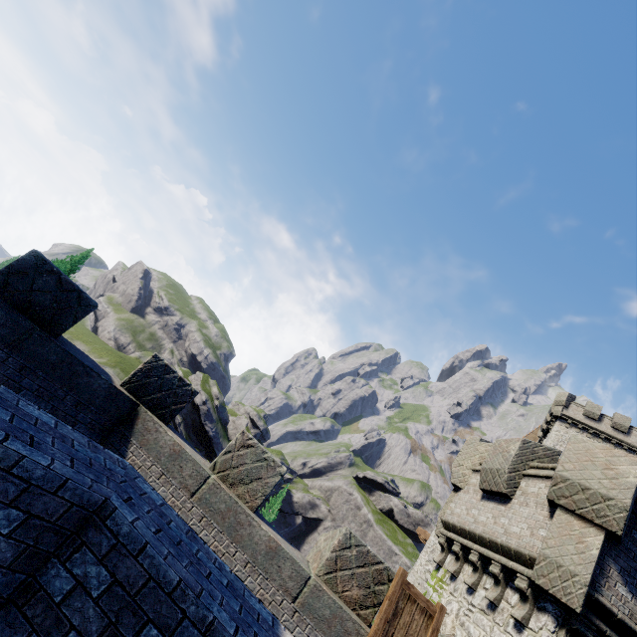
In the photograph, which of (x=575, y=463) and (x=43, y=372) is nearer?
(x=43, y=372)

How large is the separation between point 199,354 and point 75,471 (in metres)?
81.2

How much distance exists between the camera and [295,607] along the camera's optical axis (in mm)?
5824

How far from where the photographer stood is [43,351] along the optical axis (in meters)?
5.66

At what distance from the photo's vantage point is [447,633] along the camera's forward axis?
849cm

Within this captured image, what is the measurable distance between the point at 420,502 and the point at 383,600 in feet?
273

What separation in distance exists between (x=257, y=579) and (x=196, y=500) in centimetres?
183

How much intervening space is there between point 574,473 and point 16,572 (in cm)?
1011

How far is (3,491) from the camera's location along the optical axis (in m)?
2.38

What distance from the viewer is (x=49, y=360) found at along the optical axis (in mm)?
5734

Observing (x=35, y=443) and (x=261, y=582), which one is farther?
(x=261, y=582)

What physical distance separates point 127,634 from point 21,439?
1750 millimetres

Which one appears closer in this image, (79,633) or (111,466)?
(79,633)

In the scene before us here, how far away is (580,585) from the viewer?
659cm

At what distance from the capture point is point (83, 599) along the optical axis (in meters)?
2.56

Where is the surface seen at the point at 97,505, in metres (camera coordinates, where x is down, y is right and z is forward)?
(1.63, -1.93, 2.78)

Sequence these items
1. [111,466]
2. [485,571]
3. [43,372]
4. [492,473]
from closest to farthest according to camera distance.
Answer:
[111,466] < [43,372] < [485,571] < [492,473]

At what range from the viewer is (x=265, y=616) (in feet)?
10.6

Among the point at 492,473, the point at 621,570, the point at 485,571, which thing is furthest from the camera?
the point at 492,473

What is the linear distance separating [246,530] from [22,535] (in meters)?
4.52

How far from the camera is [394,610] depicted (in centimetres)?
587

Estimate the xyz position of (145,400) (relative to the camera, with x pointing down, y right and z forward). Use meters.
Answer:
(1.80, -3.78, 6.97)

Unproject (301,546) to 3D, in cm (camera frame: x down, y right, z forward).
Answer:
(4431, -338, 6178)
